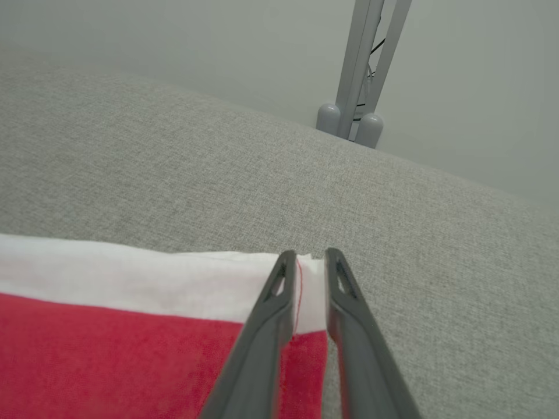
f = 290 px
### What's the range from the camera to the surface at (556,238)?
17.8 centimeters

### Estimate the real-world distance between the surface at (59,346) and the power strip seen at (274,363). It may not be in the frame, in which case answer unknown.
unknown

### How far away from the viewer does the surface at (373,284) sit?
13.3 centimeters

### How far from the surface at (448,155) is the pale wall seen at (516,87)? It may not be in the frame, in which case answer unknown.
13.1 centimeters

